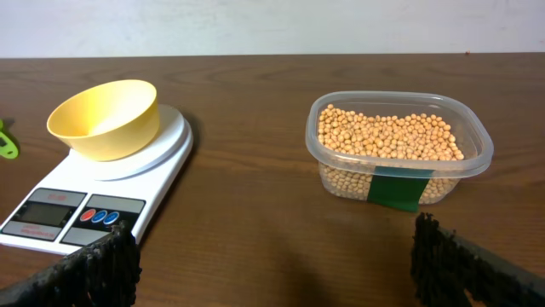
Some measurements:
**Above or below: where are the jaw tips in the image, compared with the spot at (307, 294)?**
Above.

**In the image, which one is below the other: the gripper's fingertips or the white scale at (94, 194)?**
The gripper's fingertips.

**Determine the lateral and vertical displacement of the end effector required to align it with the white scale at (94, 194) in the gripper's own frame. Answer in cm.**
Left by 19.1 cm; down by 9.4 cm.

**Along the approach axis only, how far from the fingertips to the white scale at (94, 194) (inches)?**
7.0 in.

